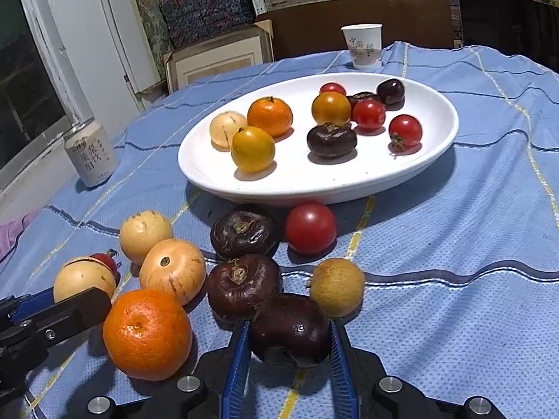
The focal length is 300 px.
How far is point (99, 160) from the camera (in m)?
0.350
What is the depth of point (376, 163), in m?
0.227
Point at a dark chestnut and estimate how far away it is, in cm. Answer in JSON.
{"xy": [290, 336], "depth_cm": 10.7}
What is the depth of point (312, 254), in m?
0.179
